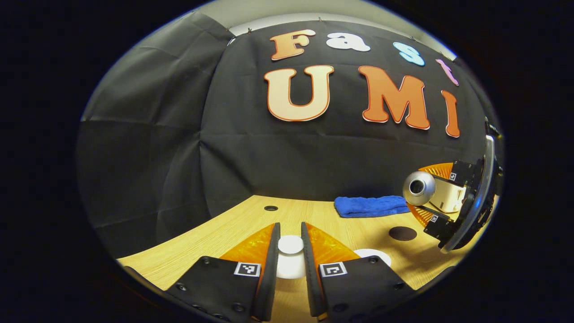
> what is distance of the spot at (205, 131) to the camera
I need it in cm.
61.6 cm, roughly.
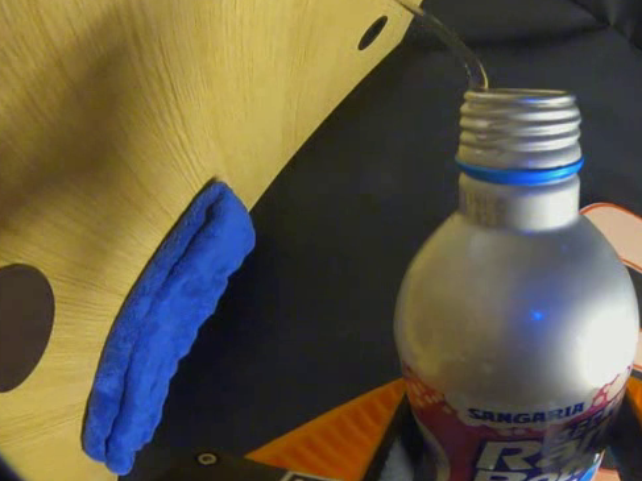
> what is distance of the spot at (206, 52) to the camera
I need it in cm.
20.7 cm, roughly.
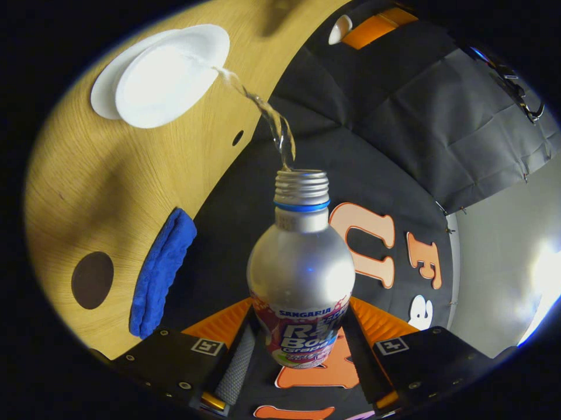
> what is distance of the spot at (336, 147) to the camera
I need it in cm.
64.0 cm, roughly.
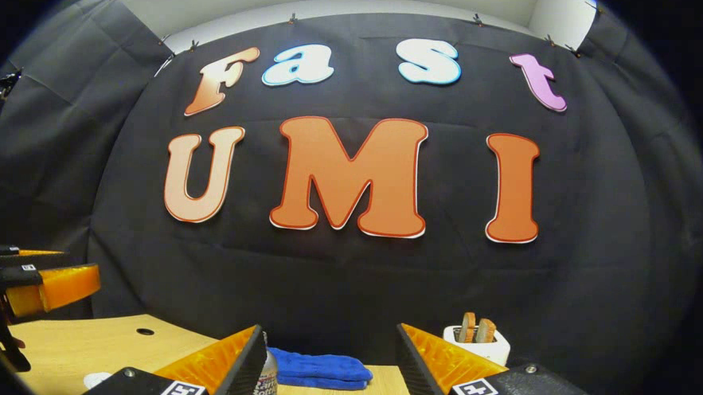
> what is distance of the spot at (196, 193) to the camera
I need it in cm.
52.9 cm, roughly.
